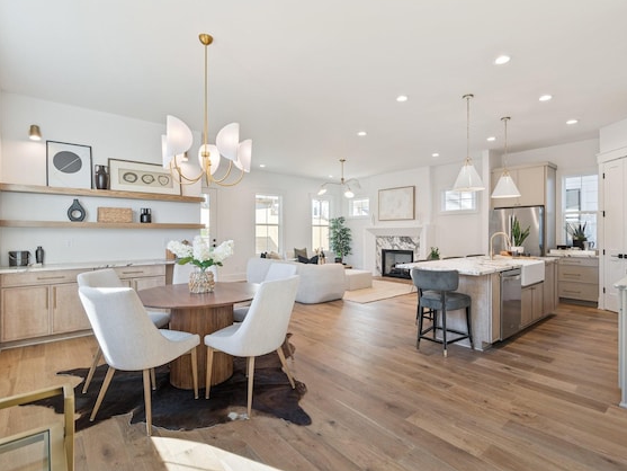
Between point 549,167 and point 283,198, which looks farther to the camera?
point 283,198

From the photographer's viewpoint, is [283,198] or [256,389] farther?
[283,198]

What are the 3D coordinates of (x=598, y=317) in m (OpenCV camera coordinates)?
(4.09, 1.17, 4.58)

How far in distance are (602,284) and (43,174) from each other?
26.2 feet

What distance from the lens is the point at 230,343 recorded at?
7.59 feet

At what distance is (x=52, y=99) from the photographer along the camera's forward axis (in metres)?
4.15

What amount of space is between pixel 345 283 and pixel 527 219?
3.56 meters

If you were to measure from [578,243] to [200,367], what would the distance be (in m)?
6.52

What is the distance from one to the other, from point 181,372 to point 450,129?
16.3 ft

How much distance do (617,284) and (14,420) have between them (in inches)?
167

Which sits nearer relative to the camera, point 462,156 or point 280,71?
point 280,71

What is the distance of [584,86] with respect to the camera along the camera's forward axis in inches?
142

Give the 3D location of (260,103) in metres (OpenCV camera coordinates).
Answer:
(-0.66, -1.67, 4.15)

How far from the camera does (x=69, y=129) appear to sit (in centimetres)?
433

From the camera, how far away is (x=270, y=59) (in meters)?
3.09

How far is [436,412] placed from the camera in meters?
2.22

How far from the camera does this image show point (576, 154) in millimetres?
5780

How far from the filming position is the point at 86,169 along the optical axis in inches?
174

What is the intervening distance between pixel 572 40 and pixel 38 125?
5785mm

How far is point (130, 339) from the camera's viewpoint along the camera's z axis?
6.77ft

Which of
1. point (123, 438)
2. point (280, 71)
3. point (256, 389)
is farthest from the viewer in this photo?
point (280, 71)

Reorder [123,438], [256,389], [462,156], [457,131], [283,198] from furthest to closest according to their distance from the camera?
1. [283,198]
2. [462,156]
3. [457,131]
4. [256,389]
5. [123,438]

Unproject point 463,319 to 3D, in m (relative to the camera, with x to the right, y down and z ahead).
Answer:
(1.66, 0.93, 3.57)
